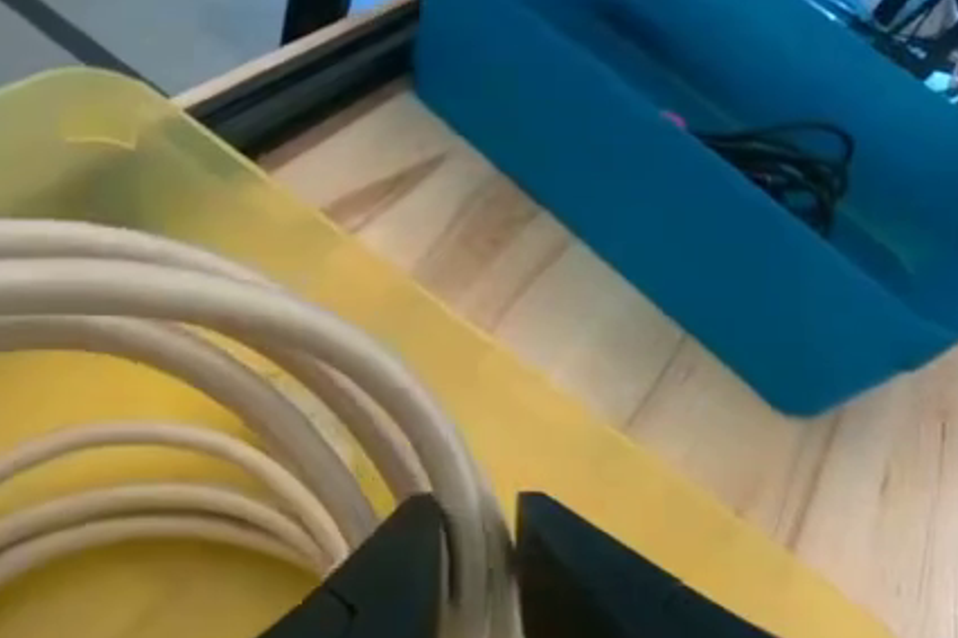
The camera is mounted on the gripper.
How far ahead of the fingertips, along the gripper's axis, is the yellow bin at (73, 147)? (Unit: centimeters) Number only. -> 10.5
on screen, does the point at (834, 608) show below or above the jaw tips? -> below
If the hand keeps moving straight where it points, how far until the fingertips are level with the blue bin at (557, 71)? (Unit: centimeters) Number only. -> 20.6
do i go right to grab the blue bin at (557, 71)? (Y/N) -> Y
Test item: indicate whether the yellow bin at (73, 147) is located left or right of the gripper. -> left
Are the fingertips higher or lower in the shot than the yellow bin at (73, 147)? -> lower
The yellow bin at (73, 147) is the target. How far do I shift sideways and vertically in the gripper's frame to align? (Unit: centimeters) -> 10.0 to the left / 5.4 up
